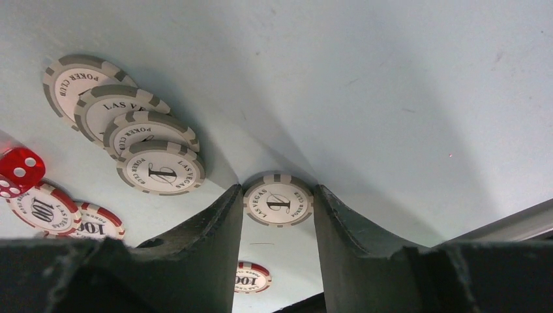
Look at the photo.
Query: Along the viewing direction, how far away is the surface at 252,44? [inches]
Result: 4.1 inches
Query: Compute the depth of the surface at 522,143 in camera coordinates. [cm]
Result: 13.0 centimetres
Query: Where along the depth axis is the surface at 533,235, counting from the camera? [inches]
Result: 6.7 inches
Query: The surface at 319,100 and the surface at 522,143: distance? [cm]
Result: 9.9 centimetres
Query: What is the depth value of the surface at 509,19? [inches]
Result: 3.8 inches
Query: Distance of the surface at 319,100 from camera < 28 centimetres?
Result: yes
